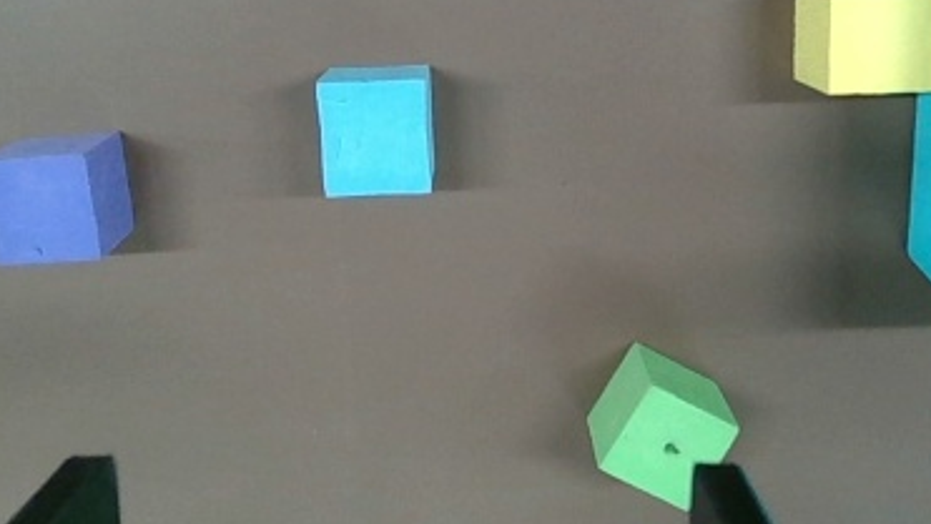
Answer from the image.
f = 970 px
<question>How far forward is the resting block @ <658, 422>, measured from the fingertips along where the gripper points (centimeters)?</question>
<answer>37.4 cm or so.</answer>
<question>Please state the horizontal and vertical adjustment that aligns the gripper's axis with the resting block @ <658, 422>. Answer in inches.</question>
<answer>You'd move 4.6 in to the right and 5.9 in down.</answer>
